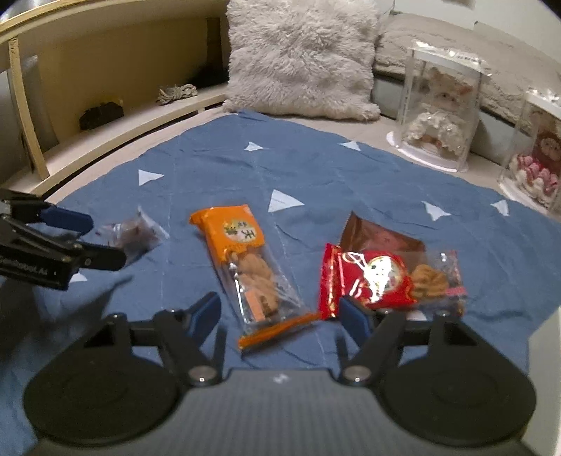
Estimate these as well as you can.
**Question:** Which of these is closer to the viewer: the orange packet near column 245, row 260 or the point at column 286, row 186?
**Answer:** The orange packet near column 245, row 260.

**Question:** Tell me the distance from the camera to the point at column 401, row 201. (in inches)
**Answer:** 11.2 in.

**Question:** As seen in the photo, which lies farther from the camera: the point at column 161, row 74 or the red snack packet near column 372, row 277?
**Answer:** The point at column 161, row 74.

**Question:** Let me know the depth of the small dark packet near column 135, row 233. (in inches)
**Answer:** 8.0 in.

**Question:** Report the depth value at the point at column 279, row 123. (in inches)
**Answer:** 16.8 in.

